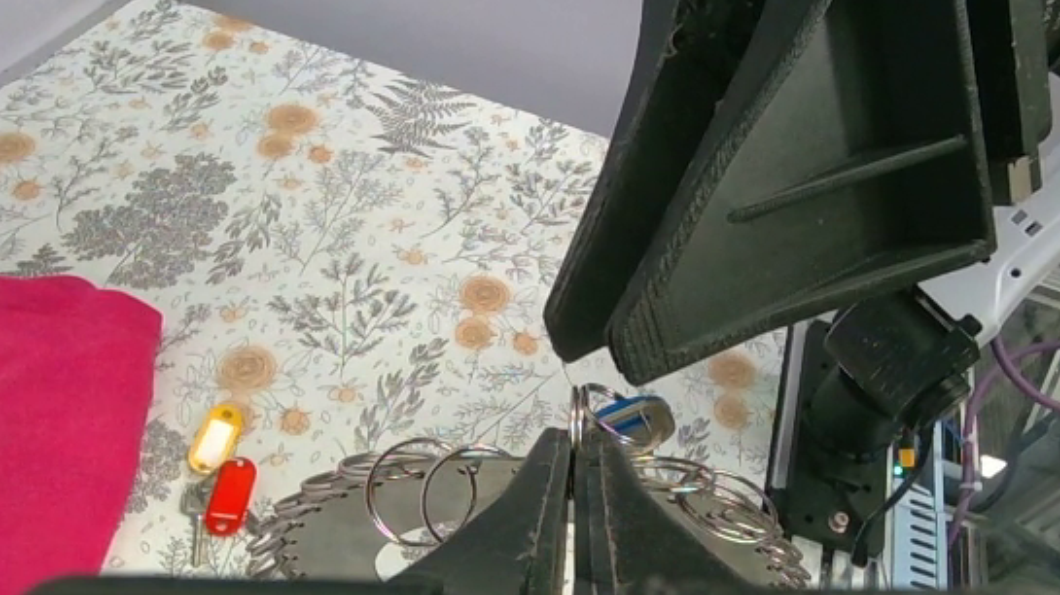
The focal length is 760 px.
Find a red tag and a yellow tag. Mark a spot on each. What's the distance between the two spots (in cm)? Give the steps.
Red tag: pixel (236, 479), depth ~ 45.7 cm
Yellow tag: pixel (218, 434), depth ~ 47.7 cm
Gap in the image plane ~ 3.2 cm
Depth gap = 47.7 - 45.7 = 2.0 cm
Distance = sqrt(gap in the image plane**2 + depth gap**2) = sqrt(3.2**2 + 2.0**2) = 3.8 cm
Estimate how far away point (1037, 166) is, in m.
0.154
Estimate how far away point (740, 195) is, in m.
0.141
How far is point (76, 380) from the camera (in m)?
0.458
